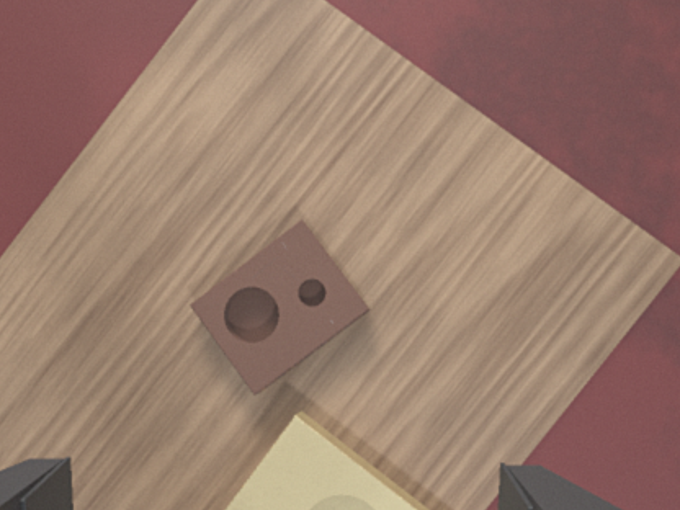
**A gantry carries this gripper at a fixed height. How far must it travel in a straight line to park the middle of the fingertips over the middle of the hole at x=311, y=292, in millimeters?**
54 millimeters

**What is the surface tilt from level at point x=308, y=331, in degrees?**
0°

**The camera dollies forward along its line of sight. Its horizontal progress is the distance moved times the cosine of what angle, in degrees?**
82°

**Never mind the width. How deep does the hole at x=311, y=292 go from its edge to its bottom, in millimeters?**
6 millimeters

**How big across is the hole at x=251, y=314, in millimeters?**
25 millimeters

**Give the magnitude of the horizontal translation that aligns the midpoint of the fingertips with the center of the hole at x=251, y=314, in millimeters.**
59 millimeters

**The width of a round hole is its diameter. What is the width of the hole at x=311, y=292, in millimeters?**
12 millimeters

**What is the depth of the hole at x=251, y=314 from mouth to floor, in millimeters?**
9 millimeters

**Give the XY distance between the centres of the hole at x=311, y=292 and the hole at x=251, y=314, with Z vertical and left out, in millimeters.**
29 millimeters

